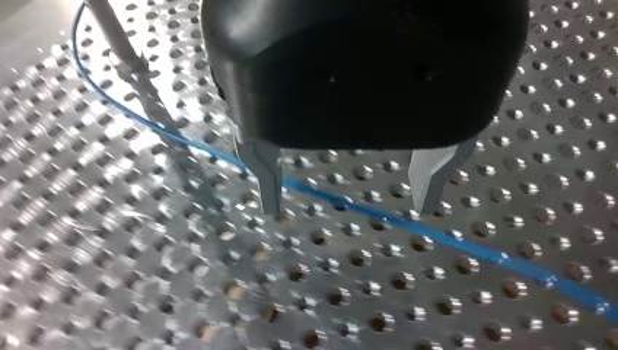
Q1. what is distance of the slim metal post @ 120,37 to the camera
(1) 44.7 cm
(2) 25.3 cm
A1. (2)

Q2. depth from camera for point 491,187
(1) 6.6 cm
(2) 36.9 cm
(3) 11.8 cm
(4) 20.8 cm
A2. (4)

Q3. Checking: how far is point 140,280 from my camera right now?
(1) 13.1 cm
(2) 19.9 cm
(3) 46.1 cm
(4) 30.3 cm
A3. (2)

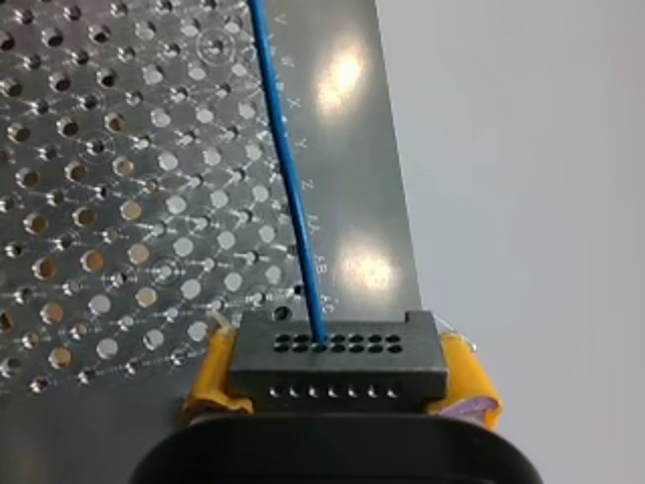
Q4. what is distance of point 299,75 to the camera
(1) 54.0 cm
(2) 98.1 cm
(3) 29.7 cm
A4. (3)

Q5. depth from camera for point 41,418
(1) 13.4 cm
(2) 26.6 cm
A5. (2)

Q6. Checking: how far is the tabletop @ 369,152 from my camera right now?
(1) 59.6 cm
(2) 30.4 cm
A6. (2)

